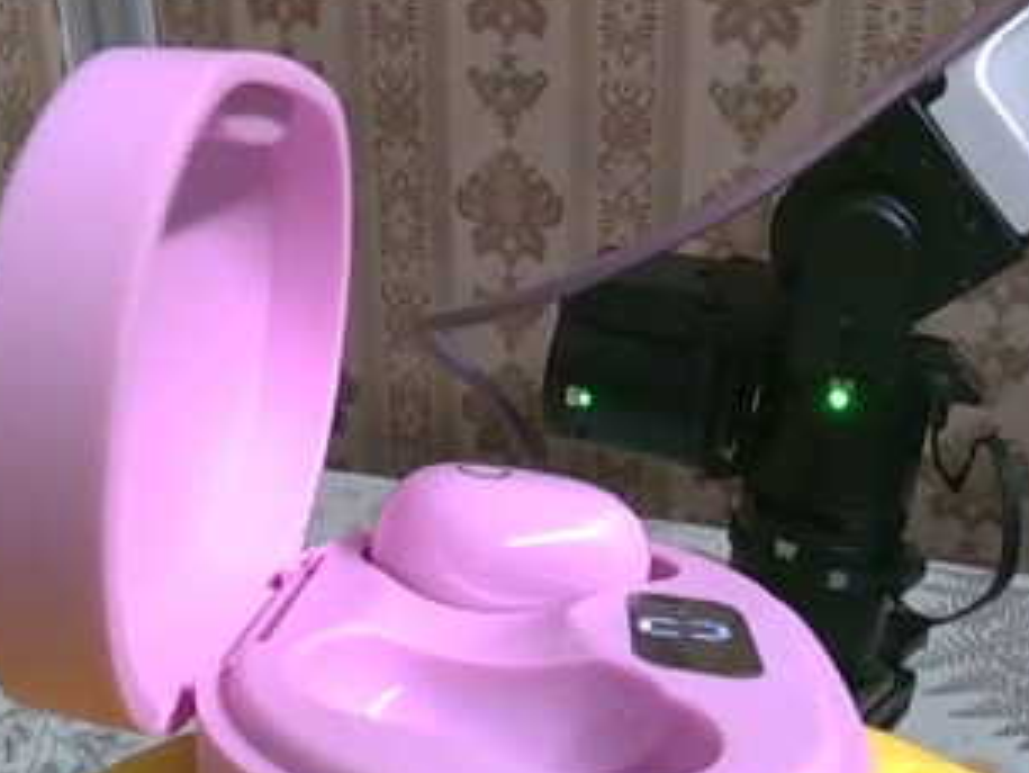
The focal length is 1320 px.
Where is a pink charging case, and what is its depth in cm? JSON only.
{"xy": [470, 754], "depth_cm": 7.3}
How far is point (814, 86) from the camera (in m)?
0.702
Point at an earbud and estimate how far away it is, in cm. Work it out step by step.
Location: (477, 535)
Edge pixels: (372, 538), (646, 538)
Size in pixels = 646 − 372 = 274 px
Actual size ≈ 2.1 cm
Distance from the camera = focal length × actual size / size in pixels = 1320 × 2.1 / 274 = 10.1 cm
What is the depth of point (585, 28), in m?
0.731
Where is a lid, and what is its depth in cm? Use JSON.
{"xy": [79, 332], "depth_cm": 7.0}
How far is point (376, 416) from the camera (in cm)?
87.3
